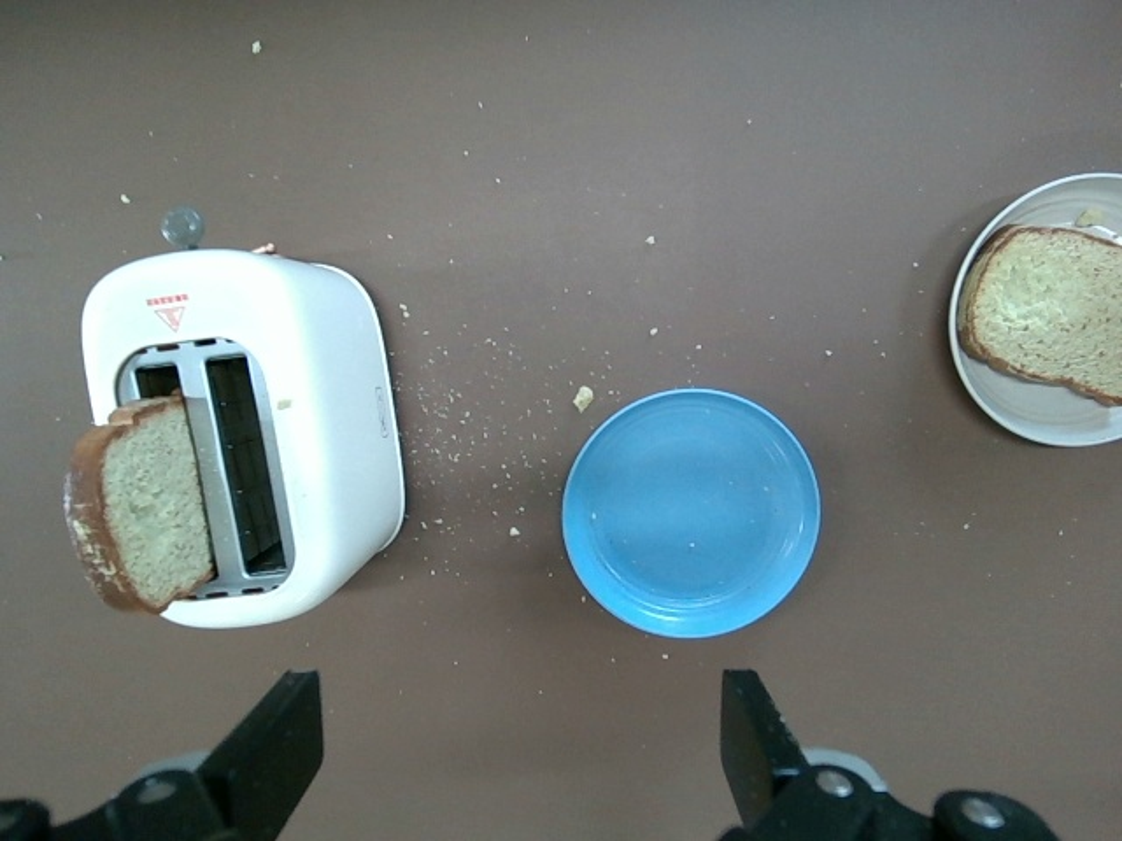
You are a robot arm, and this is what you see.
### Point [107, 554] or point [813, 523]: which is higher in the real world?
It's point [107, 554].

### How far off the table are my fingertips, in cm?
The drop is 38.3 cm.

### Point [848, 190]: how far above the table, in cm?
It's 0.0 cm up.

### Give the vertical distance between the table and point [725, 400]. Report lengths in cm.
It's 2.0 cm up.

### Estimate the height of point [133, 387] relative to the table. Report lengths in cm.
It's 15.8 cm up.

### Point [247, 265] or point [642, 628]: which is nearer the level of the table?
Point [642, 628] is lower.

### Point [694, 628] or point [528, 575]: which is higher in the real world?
Point [694, 628] is higher.

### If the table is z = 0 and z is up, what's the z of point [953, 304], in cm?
It's 1.8 cm up.

